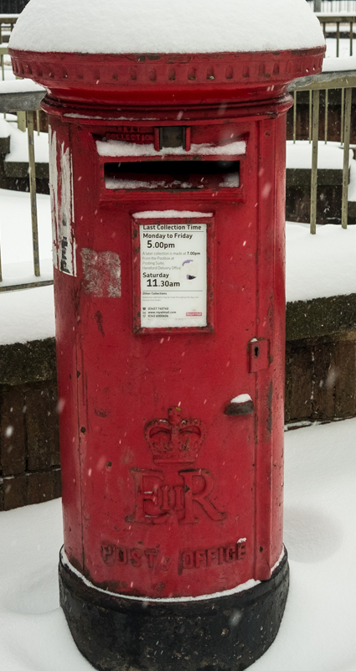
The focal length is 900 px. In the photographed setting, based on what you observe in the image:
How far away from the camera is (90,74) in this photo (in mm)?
2166

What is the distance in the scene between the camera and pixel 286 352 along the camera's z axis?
12.8 feet

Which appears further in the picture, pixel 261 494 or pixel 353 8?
pixel 353 8

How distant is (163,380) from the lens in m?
2.47

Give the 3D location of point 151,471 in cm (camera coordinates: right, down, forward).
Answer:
(-8, 38, 253)

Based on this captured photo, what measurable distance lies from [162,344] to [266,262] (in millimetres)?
376

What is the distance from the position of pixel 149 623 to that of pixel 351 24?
37.0ft

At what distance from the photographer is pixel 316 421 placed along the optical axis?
13.5 ft

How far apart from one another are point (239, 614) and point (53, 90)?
1.62 m

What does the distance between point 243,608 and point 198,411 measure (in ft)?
2.22

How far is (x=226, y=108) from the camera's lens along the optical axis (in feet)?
7.55

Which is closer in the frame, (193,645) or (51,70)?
(51,70)

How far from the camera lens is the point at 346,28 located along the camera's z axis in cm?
1909

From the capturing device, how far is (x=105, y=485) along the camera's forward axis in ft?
8.53

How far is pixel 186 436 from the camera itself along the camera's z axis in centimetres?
250

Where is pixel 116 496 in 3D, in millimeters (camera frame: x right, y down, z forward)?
(-177, 465, 2588)

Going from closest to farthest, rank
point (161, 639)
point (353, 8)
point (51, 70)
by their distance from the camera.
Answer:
1. point (51, 70)
2. point (161, 639)
3. point (353, 8)

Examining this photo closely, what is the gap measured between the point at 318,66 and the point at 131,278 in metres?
0.76

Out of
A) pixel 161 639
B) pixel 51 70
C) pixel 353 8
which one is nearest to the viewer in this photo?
pixel 51 70

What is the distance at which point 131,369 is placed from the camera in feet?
8.13

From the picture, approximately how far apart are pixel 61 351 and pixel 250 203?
73cm

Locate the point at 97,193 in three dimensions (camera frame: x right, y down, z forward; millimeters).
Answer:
(-212, -373, 2364)
